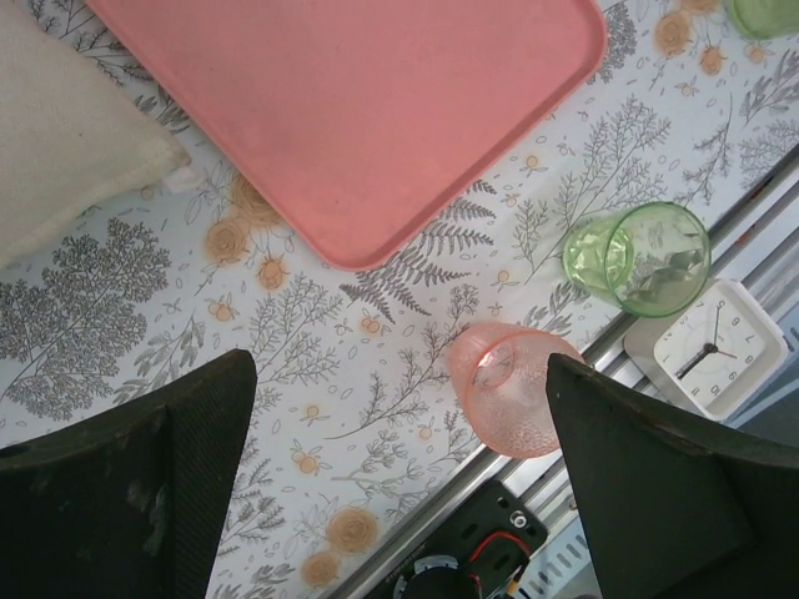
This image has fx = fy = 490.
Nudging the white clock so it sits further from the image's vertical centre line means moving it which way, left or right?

right

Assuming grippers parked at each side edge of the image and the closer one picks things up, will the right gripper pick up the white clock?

yes

